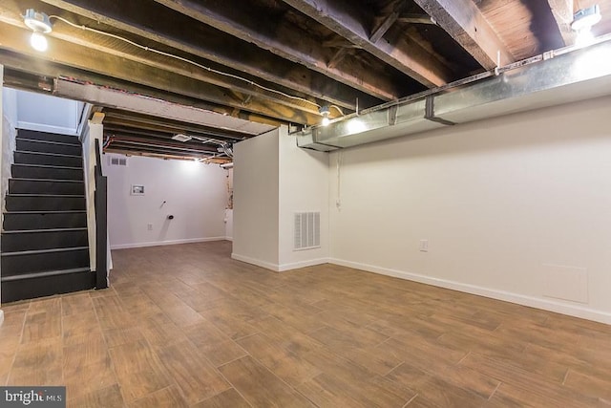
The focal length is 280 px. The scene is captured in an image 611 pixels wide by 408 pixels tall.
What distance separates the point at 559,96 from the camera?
2.40 metres

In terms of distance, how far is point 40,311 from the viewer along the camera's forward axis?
2.63 metres

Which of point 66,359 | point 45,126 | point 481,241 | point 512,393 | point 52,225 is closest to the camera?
point 512,393

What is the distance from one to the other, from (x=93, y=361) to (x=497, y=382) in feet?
8.10

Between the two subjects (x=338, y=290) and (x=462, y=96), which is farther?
(x=338, y=290)

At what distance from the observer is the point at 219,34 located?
7.09 feet

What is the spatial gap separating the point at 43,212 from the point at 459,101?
513 centimetres

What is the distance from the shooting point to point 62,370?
5.61 ft

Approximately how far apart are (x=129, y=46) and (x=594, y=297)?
4.41 metres

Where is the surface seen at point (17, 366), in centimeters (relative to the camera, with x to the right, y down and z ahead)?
(-178, 100, 174)

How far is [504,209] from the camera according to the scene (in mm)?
2951

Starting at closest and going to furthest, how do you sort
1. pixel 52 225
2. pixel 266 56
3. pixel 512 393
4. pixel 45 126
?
pixel 512 393 < pixel 266 56 < pixel 52 225 < pixel 45 126

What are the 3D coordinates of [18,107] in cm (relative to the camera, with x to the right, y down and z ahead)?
(-568, -191, 557)

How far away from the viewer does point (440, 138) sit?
137 inches

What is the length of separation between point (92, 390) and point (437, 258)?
3414 mm

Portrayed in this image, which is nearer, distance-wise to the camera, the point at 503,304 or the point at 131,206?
the point at 503,304

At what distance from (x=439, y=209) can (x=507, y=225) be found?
0.72 metres

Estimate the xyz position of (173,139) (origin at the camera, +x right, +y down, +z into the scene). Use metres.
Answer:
(-2.43, -1.19, 5.17)

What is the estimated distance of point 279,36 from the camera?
202 cm

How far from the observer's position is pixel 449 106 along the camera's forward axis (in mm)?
2820

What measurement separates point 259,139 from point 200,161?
3.71 metres

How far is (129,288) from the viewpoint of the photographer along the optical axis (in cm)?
342

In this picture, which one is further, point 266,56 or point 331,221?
point 331,221
